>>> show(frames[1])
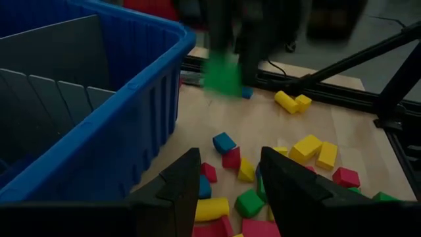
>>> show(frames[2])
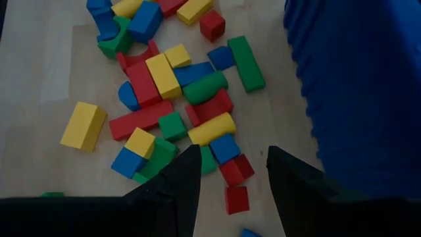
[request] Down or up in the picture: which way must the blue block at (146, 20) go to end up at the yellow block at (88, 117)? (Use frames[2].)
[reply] down
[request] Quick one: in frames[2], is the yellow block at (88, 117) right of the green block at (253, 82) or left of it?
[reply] left
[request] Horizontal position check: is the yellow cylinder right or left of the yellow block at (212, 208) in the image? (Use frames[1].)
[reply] right
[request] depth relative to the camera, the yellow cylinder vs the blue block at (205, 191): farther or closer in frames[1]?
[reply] farther
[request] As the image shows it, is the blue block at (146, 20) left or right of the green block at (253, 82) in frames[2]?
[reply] left
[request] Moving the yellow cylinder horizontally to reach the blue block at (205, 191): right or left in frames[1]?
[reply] left
